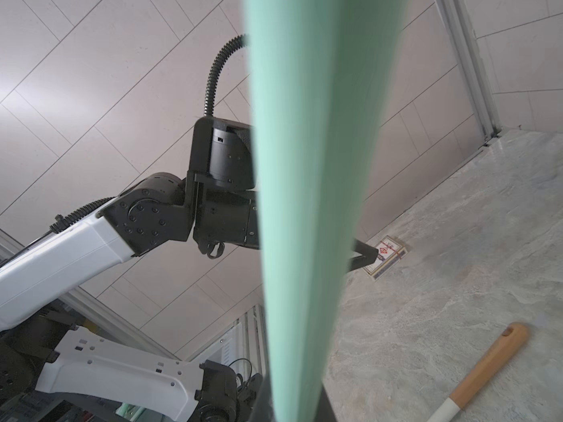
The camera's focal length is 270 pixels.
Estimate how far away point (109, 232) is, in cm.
28.5
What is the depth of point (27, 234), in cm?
63.3
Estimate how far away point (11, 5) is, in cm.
49.0
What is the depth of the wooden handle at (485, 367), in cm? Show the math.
Actual size: about 12.5 cm
Endpoints: (455, 402), (524, 325)
Size in the image = sqrt((524 - 455)^2 + (402 - 325)^2) = 103 px
Depth = focal length * actual size / size in the image = 270 * 12.5 / 103 = 32.8 cm
